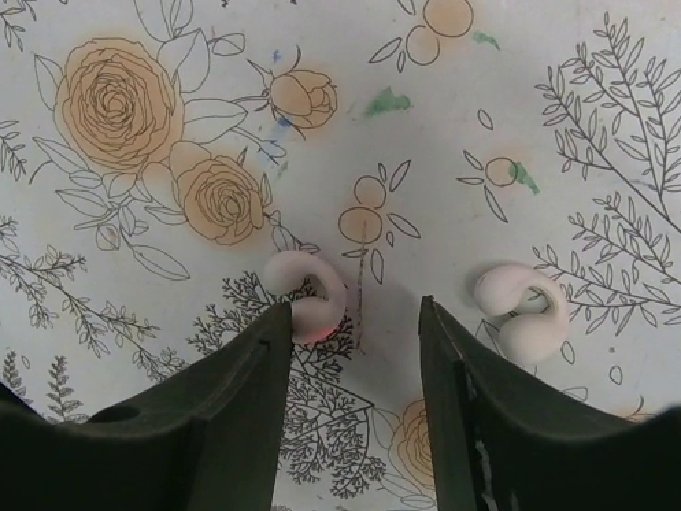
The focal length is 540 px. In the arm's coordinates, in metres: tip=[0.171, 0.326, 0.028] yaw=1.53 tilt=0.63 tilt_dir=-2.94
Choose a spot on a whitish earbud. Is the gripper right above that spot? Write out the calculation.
Whitish earbud: at (315, 315)
Spot straight below the gripper: (364, 297)
Gap right in the picture ≈ -0.014 m
Gap up in the picture ≈ -0.004 m
Picture right, in the arm's axes = (cos(yaw), sin(yaw)) = (cos(1.53), sin(1.53)) = (0.041, 0.999)
Picture up, in the arm's axes = (-sin(yaw), cos(yaw)) = (-0.999, 0.041)
Move = gap right × picture right + gap up × picture up = -0.014 × (0.041, 0.999) + (-0.004) × (-0.999, 0.041) = (0.003, -0.014) m
Target = tip + move = (0.171, 0.326) + (0.003, -0.014) = (0.174, 0.312) m
Distance to move = √(0.003² + (-0.014)²) = 0.014 m
Lined up (within 0.02 m)? 0.014 < 0.02, so yes
